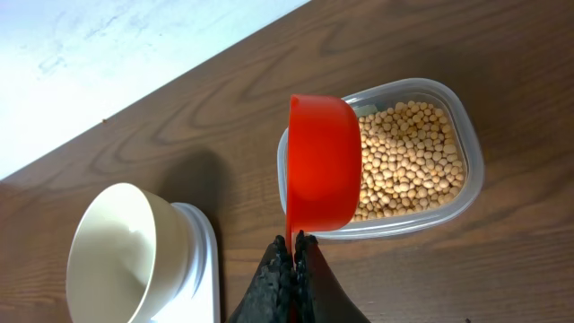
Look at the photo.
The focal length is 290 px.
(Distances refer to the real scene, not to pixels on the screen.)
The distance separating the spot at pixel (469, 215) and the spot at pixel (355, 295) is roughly 0.127 m.
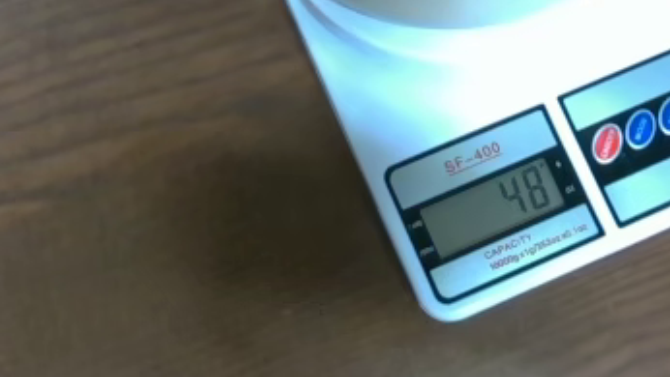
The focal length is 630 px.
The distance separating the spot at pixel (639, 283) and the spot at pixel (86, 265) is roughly 0.219 m.
